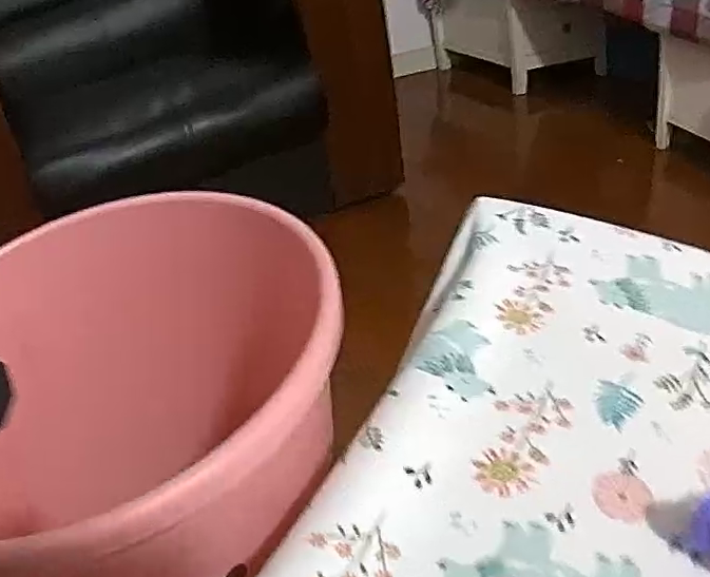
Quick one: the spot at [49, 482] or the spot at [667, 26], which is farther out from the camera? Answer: The spot at [667, 26].
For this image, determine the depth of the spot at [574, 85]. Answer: Around 2.00 m.
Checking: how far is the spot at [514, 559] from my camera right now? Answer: Around 0.19 m.
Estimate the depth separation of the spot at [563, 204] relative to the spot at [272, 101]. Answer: Around 0.24 m.
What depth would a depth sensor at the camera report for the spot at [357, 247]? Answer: Around 1.27 m.
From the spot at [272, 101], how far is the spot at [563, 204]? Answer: Around 0.65 m.
